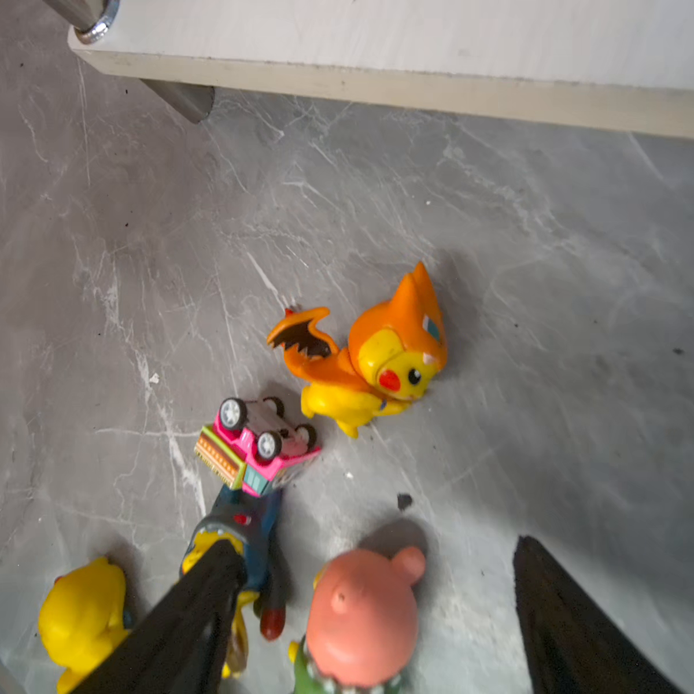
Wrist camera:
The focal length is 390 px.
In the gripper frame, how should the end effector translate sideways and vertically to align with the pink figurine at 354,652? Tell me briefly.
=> Go 0.5 cm to the left and 5.9 cm down.
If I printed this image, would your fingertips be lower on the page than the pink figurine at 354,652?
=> No.
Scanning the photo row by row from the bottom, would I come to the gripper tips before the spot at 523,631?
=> No.
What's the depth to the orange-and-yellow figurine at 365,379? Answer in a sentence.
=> The distance between the lens and the orange-and-yellow figurine at 365,379 is 14.4 cm.
